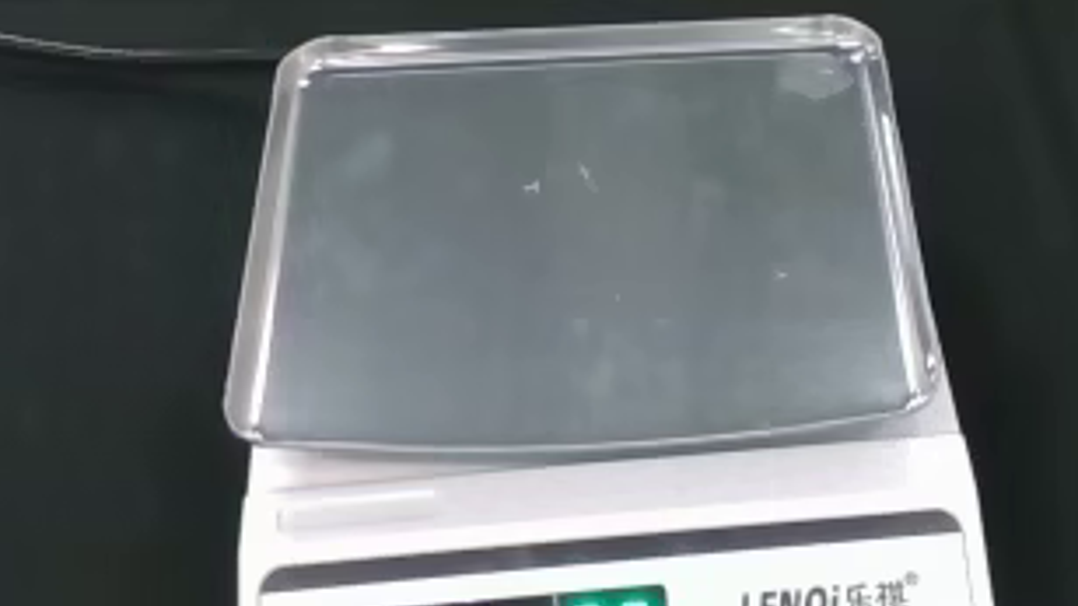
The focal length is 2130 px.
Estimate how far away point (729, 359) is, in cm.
56.4
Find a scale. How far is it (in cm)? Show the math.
Location: (614, 544)
Edges: (253, 461), (955, 426)
Size in the image = √((955 - 253)² + (461 - 426)²) = 703 px
Physical size ≈ 18.3 cm
Distance from the camera = focal length · physical size / size in the image = 2130 · 18.3 / 703 = 55.4 cm
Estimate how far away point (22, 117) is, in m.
0.738
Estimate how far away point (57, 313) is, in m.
0.669
